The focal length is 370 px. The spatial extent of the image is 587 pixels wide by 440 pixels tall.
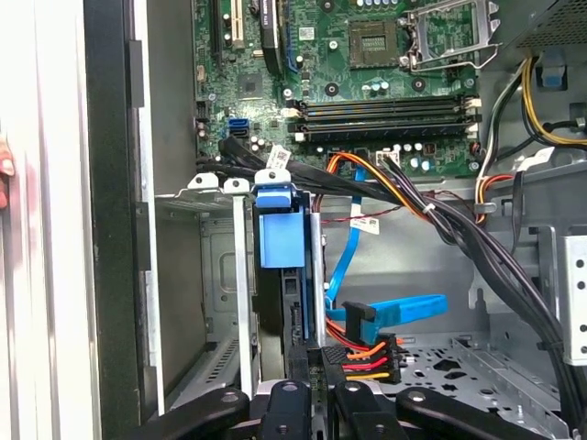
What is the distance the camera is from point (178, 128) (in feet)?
0.872

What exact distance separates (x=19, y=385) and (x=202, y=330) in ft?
0.647

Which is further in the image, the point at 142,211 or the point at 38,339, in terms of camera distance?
the point at 38,339

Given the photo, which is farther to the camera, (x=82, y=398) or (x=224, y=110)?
(x=82, y=398)

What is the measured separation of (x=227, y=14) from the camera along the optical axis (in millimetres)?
313

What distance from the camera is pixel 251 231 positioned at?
0.597 feet

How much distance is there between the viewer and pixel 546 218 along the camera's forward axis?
0.230m

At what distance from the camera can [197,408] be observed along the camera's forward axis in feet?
0.337

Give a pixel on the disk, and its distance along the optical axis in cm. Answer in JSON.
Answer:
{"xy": [277, 240], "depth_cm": 17.6}

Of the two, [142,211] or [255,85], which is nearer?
[142,211]

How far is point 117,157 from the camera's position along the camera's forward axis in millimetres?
163

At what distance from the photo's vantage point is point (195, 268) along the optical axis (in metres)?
0.310

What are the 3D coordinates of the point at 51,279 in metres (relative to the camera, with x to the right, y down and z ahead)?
(-0.229, 0.053, 0.345)

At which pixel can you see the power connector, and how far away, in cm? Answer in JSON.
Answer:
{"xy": [369, 356], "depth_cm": 18.1}

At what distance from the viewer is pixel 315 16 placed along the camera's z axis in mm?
319

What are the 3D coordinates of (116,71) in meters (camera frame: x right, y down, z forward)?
(-0.080, -0.069, 0.164)

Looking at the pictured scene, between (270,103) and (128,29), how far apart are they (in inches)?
6.39

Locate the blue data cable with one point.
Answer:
(396, 313)

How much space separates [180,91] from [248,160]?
0.264 ft

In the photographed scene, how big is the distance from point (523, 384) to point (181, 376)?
0.221m
